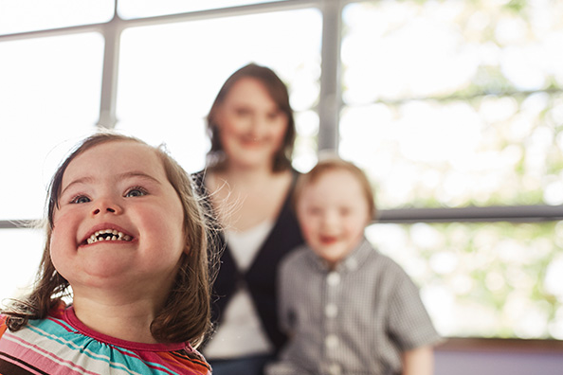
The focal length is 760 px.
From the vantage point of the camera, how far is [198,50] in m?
2.93

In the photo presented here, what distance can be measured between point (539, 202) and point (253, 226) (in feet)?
6.18

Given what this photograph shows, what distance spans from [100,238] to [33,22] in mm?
1829

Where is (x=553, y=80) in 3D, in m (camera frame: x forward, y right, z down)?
(2.98, 1.00, -0.40)

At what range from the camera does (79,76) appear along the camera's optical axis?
8.50 feet

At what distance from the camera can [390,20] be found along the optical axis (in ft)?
10.6

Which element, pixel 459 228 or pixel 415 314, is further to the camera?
pixel 459 228

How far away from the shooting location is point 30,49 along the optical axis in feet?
8.47

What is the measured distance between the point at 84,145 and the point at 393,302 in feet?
2.41

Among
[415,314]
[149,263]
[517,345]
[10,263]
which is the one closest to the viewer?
[149,263]

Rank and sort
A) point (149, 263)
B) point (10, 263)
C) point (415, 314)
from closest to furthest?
point (149, 263), point (415, 314), point (10, 263)

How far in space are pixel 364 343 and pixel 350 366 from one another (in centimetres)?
4

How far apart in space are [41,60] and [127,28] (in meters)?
0.55

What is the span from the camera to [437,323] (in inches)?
112

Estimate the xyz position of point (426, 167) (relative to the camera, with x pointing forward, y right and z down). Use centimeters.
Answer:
(301, 55, -8)

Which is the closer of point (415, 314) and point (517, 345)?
point (415, 314)

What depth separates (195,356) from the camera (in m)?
0.58

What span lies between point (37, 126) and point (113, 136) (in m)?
0.50

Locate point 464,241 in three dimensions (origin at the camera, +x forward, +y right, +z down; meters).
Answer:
(2.93, 0.68, 0.21)

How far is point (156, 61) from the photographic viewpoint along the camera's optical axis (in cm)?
288

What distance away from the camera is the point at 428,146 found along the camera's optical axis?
302 cm

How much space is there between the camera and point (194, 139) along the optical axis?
3.90 ft

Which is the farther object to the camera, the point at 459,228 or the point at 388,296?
the point at 459,228
